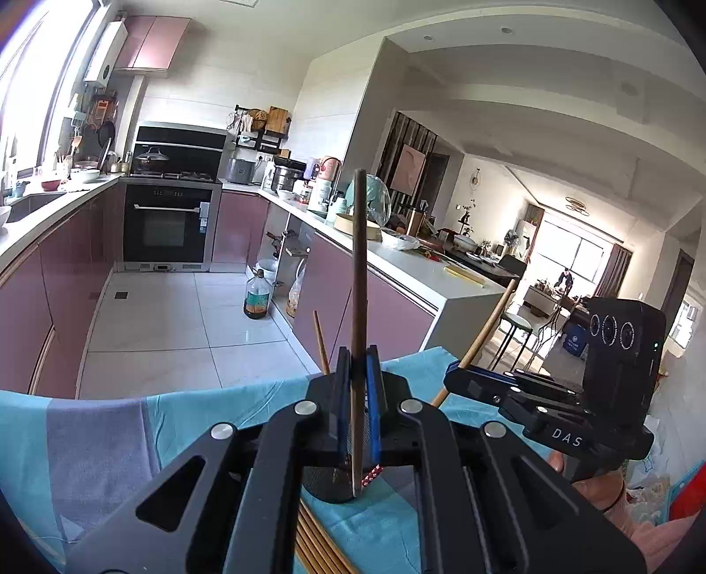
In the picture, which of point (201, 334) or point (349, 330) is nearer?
point (349, 330)

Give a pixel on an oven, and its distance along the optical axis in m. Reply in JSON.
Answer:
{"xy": [166, 225], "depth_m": 1.806}

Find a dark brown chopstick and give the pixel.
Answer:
(358,274)

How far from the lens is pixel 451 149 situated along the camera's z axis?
4161 mm

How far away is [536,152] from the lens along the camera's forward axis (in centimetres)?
282.2

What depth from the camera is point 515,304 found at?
425.7 cm

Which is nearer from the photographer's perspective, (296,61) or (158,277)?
(158,277)

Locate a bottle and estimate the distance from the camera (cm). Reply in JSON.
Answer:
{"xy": [257, 298], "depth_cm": 180.0}

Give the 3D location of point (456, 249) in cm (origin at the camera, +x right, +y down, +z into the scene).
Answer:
(97.0, -33.5, 246.1)

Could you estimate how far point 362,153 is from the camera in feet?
5.92

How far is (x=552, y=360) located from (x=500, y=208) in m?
3.64

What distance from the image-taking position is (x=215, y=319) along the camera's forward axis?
1680 mm

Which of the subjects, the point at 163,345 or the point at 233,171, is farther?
the point at 233,171

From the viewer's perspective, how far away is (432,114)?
308.4cm

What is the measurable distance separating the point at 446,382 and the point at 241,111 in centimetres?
293.5

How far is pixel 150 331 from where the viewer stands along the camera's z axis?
1.31 meters

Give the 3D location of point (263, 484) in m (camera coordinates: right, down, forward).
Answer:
(-0.022, 0.048, 0.049)

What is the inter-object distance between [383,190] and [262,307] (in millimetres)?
1169

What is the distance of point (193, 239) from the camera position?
201.4 cm

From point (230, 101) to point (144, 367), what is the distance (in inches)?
97.45
